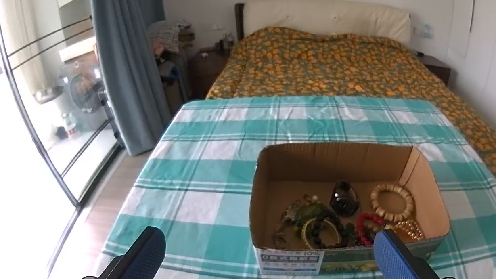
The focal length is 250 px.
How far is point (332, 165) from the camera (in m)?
0.457
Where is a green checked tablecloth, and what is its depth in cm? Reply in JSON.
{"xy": [206, 198], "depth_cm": 47.3}
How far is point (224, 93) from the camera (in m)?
1.514
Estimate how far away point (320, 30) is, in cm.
206.9
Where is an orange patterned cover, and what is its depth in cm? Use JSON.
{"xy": [334, 69], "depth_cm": 177.0}
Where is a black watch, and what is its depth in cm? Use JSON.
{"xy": [344, 200], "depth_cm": 40.5}
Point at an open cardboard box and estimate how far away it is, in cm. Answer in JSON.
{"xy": [425, 184], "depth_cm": 37.4}
